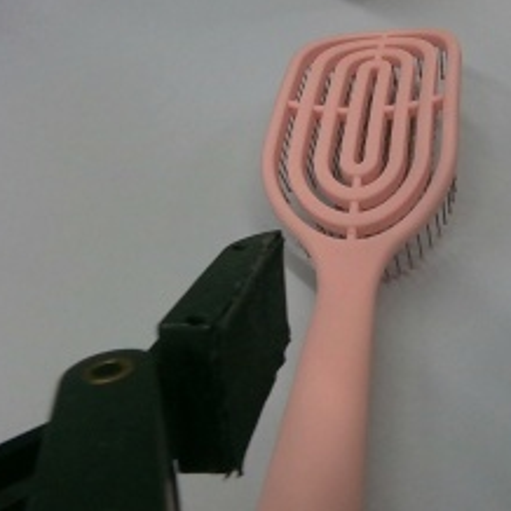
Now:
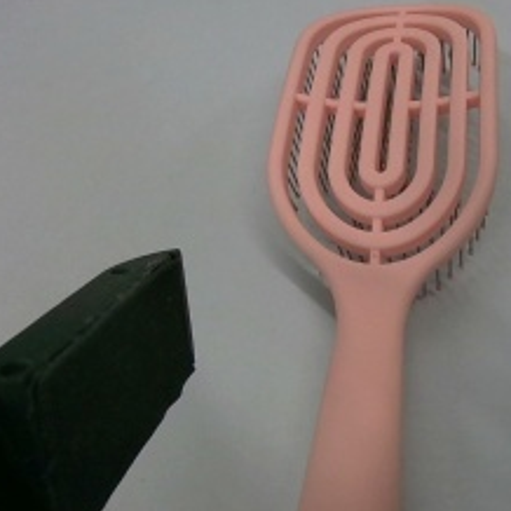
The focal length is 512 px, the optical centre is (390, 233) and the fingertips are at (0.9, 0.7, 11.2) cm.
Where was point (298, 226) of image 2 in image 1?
[288, 211]
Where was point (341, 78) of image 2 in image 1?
[328, 88]
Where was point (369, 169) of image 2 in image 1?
[348, 161]
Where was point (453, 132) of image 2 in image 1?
[420, 128]
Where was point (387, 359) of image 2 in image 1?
[358, 315]
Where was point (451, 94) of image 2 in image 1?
[419, 99]
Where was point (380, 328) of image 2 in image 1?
[353, 290]
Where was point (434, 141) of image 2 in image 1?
[405, 137]
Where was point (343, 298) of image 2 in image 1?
[324, 269]
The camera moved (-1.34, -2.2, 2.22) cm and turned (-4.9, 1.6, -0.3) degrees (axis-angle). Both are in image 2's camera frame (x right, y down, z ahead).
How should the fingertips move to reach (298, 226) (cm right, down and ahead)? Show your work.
Same point in image 1: (288, 211)
Lens distortion: small
With the camera's turn undone = (288, 211) rotated by (4.9, -1.6, 0.3) degrees = (272, 166)
Shift in y = 166 − 226 = -60 px
Pixels from centre = 166 − 233 = -67 px
Depth = (focal length × move down − pixels from centre × move ahead) / shift = (512 × (-2.2) − (-67) × 2.22) / (-60) = (-1126.4 − (-148.74)) / (-60) = -977.66 / (-60) = 16.3 cm
Right of the camera = (x − centre x) × depth / focal length = (298 − 390) × 16.3 / 512 = -2.9 cm
Down from the camera = (y − centre y) × depth / focal length = (226 − 233) × 16.3 / 512 = -0.2 cm
Offset = (right, down, depth) − fingertips = (-2.9, -0.2, 16.3) − (0.9, 0.7, 11.2) = (-3.8, -0.9, 5.1) cm
If I closed now, would that point be between the fingertips? no
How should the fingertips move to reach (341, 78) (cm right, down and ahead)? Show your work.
Same point in image 1: (328, 88)
Lens distortion: small
With the camera's turn undone = (328, 88) rotated by (4.9, -1.6, 0.3) degrees = (312, 38)
Shift in y = 38 − 78 = -40 px
Pixels from centre = 38 − 233 = -195 px
Depth = (focal length × move down − pixels from centre × move ahead) / shift = (512 × (-2.2) − (-195) × 2.22) / (-40) = (-1126.4 − (-432.9)) / (-40) = -693.5 / (-40) = 17.3 cm
Right of the camera = (x − centre x) × depth / focal length = (341 − 390) × 17.3 / 512 = -1.7 cm
Down from the camera = (y − centre y) × depth / focal length = (78 − 233) × 17.3 / 512 = -5.2 cm
Offset = (right, down, depth) − fingertips = (-1.7, -5.2, 17.3) − (0.9, 0.7, 11.2) = (-2.6, -5.9, 6.1) cm
If I closed now, would that point be between the fingertips? no
